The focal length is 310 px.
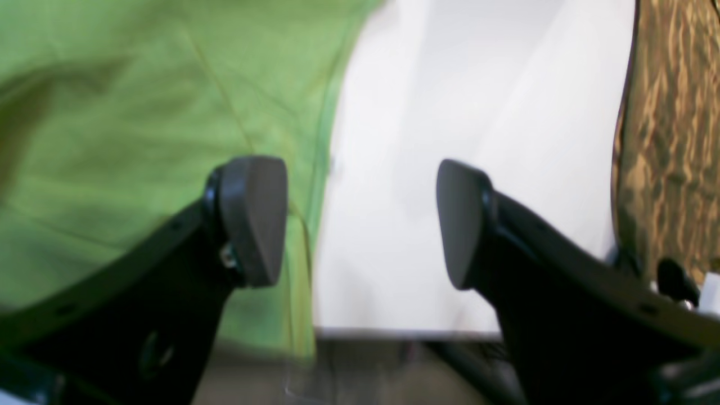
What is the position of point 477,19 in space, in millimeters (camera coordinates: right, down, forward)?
(91, -144, 241)

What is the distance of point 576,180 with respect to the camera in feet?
1.056

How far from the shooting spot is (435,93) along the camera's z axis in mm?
232

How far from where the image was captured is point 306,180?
19.5cm

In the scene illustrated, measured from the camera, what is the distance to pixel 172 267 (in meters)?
0.067

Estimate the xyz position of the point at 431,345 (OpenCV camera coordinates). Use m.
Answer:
(0.058, 0.117, 0.253)

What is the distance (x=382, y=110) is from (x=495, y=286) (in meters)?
0.161

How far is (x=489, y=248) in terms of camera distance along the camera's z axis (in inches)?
3.10

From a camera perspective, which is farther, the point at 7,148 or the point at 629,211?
the point at 629,211

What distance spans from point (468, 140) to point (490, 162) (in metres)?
0.032

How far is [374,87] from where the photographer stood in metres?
0.210

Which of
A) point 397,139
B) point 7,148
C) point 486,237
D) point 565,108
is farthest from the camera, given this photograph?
point 565,108

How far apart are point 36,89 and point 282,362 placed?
7.48 inches

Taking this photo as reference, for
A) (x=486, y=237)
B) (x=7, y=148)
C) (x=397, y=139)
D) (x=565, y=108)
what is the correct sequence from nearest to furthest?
(x=486, y=237) < (x=7, y=148) < (x=397, y=139) < (x=565, y=108)

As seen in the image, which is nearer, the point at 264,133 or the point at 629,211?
the point at 264,133

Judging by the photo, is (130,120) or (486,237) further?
(130,120)

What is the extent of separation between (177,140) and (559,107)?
32.5 cm

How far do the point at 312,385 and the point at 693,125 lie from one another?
0.597 m

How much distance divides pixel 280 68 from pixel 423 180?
4.97 inches

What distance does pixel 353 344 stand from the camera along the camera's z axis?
0.721 feet

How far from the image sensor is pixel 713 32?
0.442 meters

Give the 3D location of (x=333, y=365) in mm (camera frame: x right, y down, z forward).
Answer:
(-19, 113, 214)

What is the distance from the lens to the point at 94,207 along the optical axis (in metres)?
0.149
